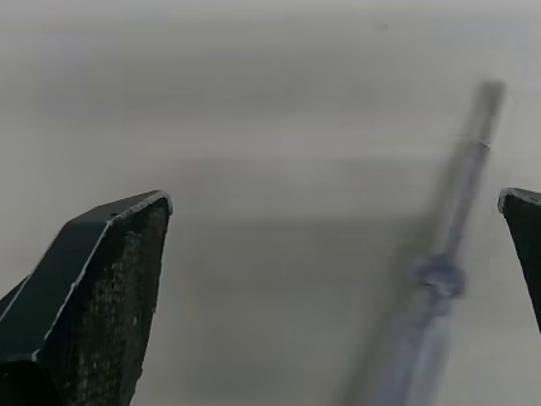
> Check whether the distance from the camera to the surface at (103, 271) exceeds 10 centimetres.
No
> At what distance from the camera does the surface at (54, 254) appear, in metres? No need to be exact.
0.07
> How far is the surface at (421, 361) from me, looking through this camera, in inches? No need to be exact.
5
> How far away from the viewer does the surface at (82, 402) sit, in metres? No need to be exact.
0.06
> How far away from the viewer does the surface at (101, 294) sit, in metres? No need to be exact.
0.07
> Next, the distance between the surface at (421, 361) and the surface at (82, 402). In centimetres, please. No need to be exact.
9
